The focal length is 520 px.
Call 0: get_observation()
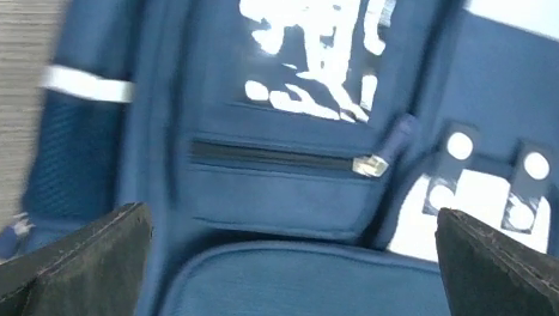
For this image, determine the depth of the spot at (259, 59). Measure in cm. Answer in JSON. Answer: {"answer_cm": 26.4}
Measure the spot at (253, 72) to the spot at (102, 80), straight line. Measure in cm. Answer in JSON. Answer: {"answer_cm": 7.3}
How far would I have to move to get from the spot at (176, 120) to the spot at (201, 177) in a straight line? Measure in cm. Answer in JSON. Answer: {"answer_cm": 3.1}
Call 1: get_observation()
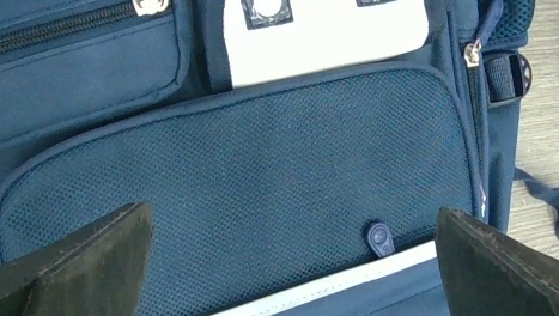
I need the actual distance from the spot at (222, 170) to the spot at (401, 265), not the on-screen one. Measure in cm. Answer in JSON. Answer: {"answer_cm": 10.7}
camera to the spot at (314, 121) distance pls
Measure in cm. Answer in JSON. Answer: {"answer_cm": 25.9}
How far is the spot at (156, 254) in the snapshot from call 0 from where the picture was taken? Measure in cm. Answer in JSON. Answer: {"answer_cm": 25.4}
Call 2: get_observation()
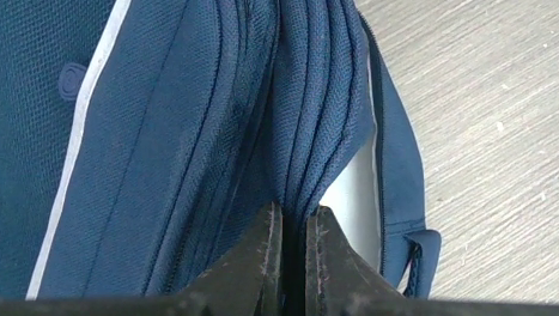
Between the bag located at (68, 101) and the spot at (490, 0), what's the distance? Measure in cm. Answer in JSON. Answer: {"answer_cm": 31.5}
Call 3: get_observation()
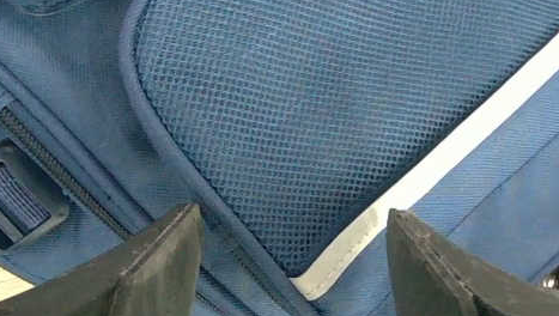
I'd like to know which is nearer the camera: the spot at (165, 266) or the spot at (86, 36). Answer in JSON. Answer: {"answer": "spot at (165, 266)"}
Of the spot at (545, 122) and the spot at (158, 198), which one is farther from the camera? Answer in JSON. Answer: {"answer": "spot at (545, 122)"}
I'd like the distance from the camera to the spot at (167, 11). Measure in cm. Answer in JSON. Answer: {"answer_cm": 13.2}
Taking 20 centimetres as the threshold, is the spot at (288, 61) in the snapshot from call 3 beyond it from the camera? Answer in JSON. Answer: {"answer": false}
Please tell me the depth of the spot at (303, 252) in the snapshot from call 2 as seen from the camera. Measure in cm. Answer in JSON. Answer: {"answer_cm": 12.9}
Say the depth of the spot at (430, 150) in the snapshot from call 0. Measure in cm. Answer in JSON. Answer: {"answer_cm": 29.4}
